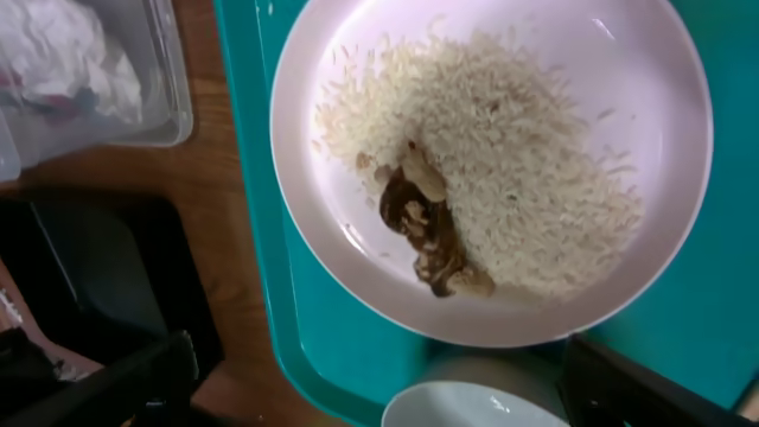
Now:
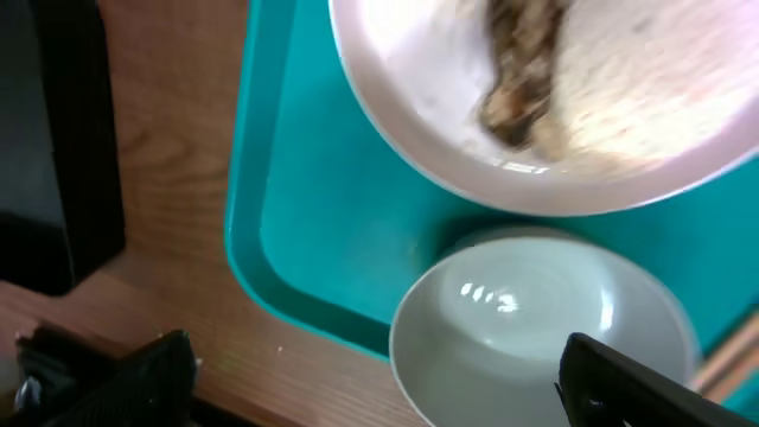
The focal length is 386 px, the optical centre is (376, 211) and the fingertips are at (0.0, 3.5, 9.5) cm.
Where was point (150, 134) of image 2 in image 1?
[220, 280]
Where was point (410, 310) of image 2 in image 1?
[395, 417]
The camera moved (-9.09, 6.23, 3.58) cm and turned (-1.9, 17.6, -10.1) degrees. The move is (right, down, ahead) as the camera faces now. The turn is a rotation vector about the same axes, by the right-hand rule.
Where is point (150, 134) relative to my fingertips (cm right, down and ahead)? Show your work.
In image 1: (220, 280)
Lens distortion: small
Corrected for the turn = (220, 280) rotated by (1.9, -17.6, 10.1) degrees = (47, 234)
Shift in x = 47 - 150 = -103 px
Pixels from centre = 47 - 376 = -329 px
Depth = (focal length · move right - pixels from centre · move ahead) / shift = (386 · (-9.09) - (-329) · 3.58) / (-103) = (-3508.74 - (-1177.82)) / (-103) = -2330.92 / (-103) = 22.6 cm
Right of the camera ≈ -13.4 cm
Down from the camera ≈ -4.6 cm
Offset = (right, down, depth) - fingertips = (-13.4, -4.6, 22.6) - (0.0, 3.5, 9.5) = (-13.4, -8.1, 13.1) cm
Between the fingers? no
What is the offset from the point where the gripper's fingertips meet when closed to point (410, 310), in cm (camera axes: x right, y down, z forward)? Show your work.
In image 1: (395, 417)
Lens distortion: small
Corrected for the turn = (395, 417) rotated by (1.9, -17.6, 10.1) degrees = (238, 400)
Shift in x = 238 - 410 = -172 px
Pixels from centre = 238 - 376 = -138 px
Depth = (focal length · move right - pixels from centre · move ahead) / shift = (386 · (-9.09) - (-138) · 3.58) / (-172) = (-3508.74 - (-494.04)) / (-172) = -3014.7 / (-172) = 17.5 cm
Right of the camera = (x - centre x) · depth / focal length = (410 - 376) · 17.5 / 386 = 1.5 cm
Down from the camera = (y - centre y) · depth / focal length = (310 - 211) · 17.5 / 386 = 4.5 cm
Offset = (right, down, depth) - fingertips = (1.5, 4.5, 17.5) - (0.0, 3.5, 9.5) = (1.5, 1.0, 8.0) cm
Between the fingers? no
